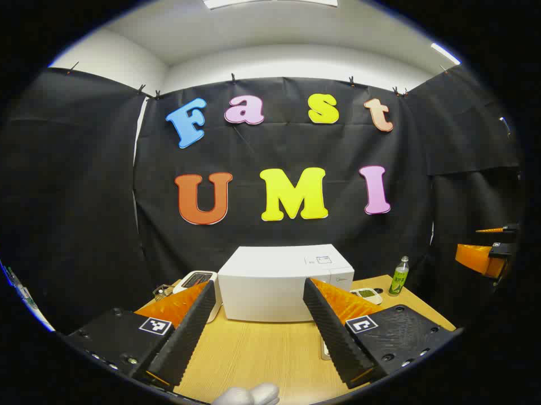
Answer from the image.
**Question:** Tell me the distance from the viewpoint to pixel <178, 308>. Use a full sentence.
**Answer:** The estimated depth of pixel <178, 308> from the camera is 87 mm.

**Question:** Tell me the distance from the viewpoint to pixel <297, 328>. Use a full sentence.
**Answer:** The estimated depth of pixel <297, 328> from the camera is 459 mm.

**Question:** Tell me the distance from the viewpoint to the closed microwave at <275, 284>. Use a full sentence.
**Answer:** The estimated depth of the closed microwave at <275, 284> from the camera is 463 mm.

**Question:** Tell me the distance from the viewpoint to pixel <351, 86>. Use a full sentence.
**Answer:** The estimated depth of pixel <351, 86> from the camera is 876 mm.

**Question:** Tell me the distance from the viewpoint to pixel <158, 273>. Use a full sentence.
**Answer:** The estimated depth of pixel <158, 273> from the camera is 840 mm.

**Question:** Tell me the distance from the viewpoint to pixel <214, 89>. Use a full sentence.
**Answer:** The estimated depth of pixel <214, 89> from the camera is 906 mm.

